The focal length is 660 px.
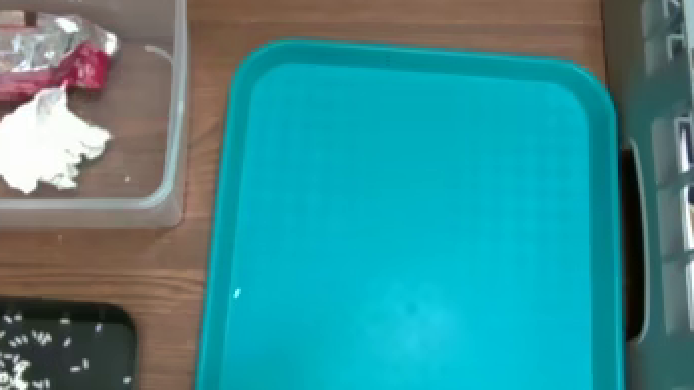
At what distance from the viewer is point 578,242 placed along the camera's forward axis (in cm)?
50.8

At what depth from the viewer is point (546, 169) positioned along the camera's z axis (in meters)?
0.524

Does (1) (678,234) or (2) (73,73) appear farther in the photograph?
(2) (73,73)

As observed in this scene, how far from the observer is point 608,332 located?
0.479 meters

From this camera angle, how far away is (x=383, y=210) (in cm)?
50.7

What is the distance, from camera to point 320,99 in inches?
20.93

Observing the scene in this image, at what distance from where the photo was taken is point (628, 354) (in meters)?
0.483

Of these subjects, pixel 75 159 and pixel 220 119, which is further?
pixel 220 119

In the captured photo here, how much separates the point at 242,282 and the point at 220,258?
0.080 ft

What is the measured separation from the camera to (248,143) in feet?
1.697

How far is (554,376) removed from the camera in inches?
18.70

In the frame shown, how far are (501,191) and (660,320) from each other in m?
0.145

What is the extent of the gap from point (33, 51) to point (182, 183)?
151 millimetres

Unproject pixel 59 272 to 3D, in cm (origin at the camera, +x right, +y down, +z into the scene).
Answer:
(-21.8, 5.9, 48.2)

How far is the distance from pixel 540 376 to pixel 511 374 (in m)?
0.021

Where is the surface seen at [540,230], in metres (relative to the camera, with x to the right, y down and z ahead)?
(0.147, 0.028, 0.508)

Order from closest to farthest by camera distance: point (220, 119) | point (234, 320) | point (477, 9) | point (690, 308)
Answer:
point (690, 308) → point (234, 320) → point (220, 119) → point (477, 9)

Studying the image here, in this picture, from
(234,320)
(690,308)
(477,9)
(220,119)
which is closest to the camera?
(690,308)

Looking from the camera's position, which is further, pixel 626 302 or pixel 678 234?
pixel 626 302

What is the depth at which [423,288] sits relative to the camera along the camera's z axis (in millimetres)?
490

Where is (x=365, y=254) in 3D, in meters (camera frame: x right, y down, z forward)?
(0.013, 0.046, 0.496)

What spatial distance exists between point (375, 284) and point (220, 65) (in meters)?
0.219

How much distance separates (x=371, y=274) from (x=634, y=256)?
0.198 metres
